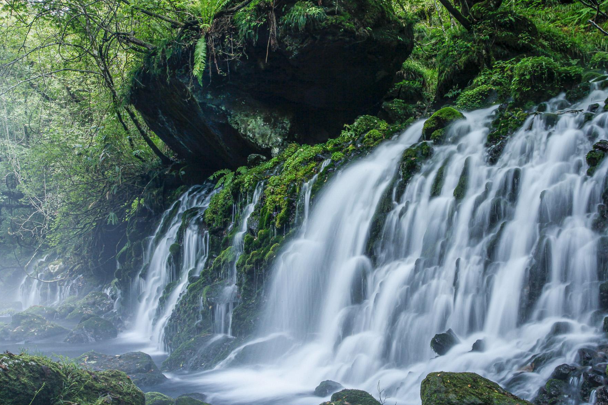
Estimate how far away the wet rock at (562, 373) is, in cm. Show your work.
Edge pixels: (553, 370), (575, 370)
Real size ≈ 21.0 cm
Size in the image = 575 - 553 = 22 px
Focal length ≈ 450 px
Distance = focal length · real size / size in the image = 450 · 21.0 / 22 = 429.5 cm
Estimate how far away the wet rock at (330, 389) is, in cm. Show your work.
Edge pixels: (314, 395), (338, 383)
Real size ≈ 33.9 cm
Size in the image = √((338 - 314)² + (395 - 383)²) = 27 px
Distance = focal length · real size / size in the image = 450 · 33.9 / 27 = 565.0 cm
